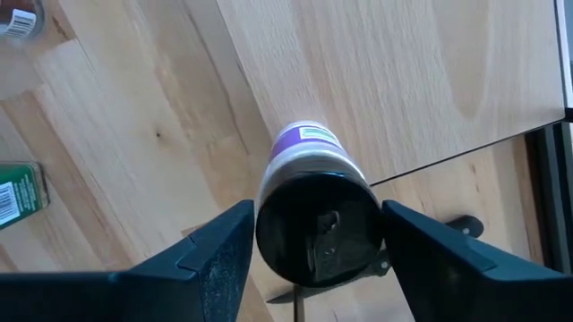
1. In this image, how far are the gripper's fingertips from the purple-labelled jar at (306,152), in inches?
I'd put it at 1.0 in.
